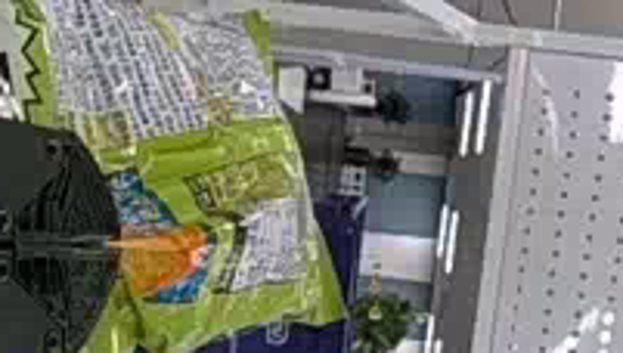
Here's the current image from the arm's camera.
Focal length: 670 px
(1) Distance of the spot at [550, 270] from the lens in mm?
Solution: 532
(2) Distance of the spot at [605, 246] from the lens in mm?
Solution: 528
(3) Distance of the spot at [388, 100] from the lens in mm?
Solution: 13720
(4) Distance of the spot at [553, 13] from the lens in mm?
Solution: 2156
(5) Distance of the spot at [525, 320] from the lens in mm?
Solution: 535
